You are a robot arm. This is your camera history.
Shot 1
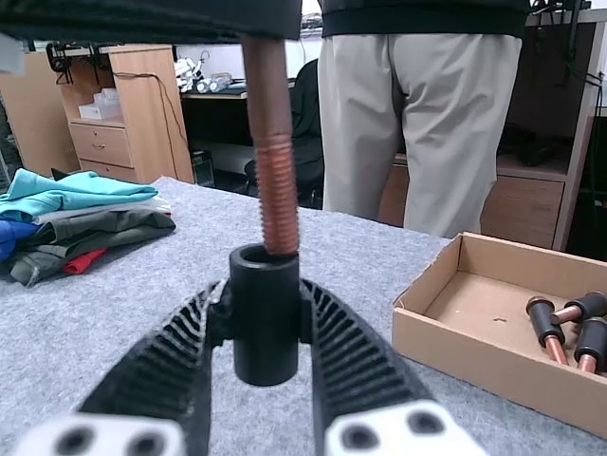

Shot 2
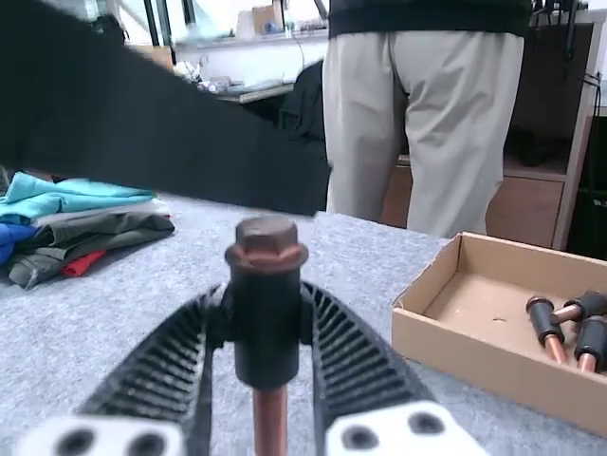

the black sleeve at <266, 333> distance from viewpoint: 11.3 cm
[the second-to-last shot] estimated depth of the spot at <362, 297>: 39.6 cm
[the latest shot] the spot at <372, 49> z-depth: 75.0 cm
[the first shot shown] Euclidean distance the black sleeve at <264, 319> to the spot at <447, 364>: 22.4 cm
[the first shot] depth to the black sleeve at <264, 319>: 11.5 cm
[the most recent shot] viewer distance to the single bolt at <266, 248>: 11.0 cm
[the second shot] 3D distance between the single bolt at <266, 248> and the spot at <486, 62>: 68.4 cm
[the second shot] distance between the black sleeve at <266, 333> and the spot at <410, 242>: 39.7 cm
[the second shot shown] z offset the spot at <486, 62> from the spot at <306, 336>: 55.1 cm
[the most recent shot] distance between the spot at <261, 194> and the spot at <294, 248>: 2.4 cm
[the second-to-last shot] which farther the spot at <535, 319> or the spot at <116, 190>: the spot at <116, 190>
